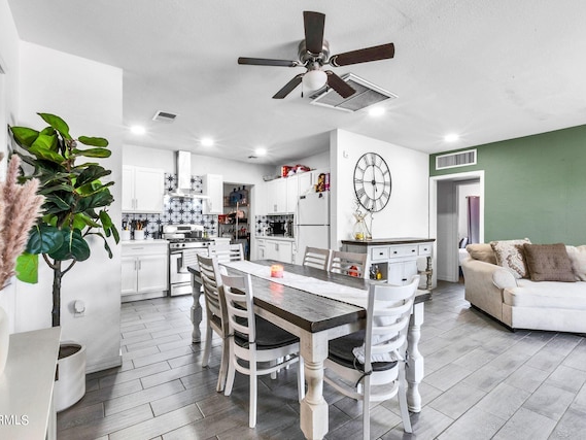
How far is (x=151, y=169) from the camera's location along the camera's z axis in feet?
15.4

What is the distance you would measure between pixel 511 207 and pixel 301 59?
436 cm

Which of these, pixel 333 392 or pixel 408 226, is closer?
pixel 333 392

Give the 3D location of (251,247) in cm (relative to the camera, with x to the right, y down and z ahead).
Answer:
(-94, 63, 651)

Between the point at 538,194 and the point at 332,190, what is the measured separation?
310 centimetres

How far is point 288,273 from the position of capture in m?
2.49

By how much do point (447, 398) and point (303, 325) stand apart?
4.58 ft

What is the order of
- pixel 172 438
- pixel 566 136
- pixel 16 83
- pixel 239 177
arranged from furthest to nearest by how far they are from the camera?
pixel 239 177 → pixel 566 136 → pixel 16 83 → pixel 172 438

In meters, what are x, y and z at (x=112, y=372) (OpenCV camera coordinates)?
(-1.46, 1.23, 2.28)

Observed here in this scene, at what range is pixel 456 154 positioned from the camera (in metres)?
5.29

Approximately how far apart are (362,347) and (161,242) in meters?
3.74

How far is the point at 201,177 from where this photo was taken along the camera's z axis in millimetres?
5532

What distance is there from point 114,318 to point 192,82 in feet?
7.32

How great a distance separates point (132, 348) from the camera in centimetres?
269

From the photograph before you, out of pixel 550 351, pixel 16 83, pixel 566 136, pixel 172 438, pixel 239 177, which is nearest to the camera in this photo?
pixel 172 438

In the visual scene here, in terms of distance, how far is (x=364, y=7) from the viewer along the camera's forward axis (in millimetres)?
1820

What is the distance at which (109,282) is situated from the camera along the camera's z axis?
92.9 inches

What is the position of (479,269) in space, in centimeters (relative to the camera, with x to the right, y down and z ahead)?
(241, 64, 382)

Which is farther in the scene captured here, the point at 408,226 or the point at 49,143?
the point at 408,226

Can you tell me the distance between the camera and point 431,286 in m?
5.11

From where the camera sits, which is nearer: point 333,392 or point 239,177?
point 333,392

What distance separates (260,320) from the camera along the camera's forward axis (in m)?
2.14

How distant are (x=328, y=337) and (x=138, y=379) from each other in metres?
1.68
